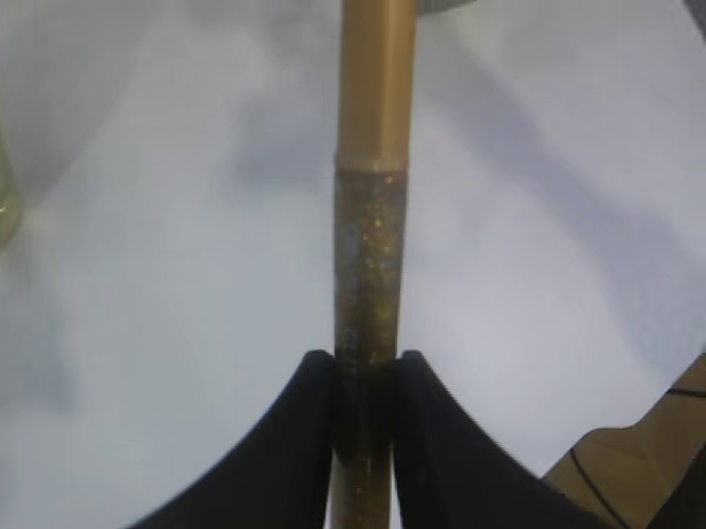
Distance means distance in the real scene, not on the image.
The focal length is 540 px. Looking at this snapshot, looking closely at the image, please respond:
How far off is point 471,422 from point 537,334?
35.2 centimetres

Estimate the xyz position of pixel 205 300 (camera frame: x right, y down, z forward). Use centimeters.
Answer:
(-8.5, 3.1, 31.5)

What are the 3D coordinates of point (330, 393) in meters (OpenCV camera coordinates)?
(-0.004, 0.028, 0.103)

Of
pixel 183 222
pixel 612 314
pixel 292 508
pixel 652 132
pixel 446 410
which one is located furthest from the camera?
pixel 652 132

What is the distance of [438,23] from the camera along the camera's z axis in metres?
0.441

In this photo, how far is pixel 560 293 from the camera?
0.438 metres

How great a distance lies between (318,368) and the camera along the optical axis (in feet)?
0.350

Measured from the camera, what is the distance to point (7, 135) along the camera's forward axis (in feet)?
0.961

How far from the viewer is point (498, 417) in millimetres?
379

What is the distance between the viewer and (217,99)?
0.351 m

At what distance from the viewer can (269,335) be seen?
0.326 m

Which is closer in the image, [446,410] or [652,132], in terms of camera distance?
[446,410]

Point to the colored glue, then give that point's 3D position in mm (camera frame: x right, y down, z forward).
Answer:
[372,219], at (4, -5, 98)

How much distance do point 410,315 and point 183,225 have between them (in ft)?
0.524

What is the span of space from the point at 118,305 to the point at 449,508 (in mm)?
268

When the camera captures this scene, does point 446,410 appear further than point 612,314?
No

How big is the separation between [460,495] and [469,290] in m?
0.338

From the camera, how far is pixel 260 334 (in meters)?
0.324
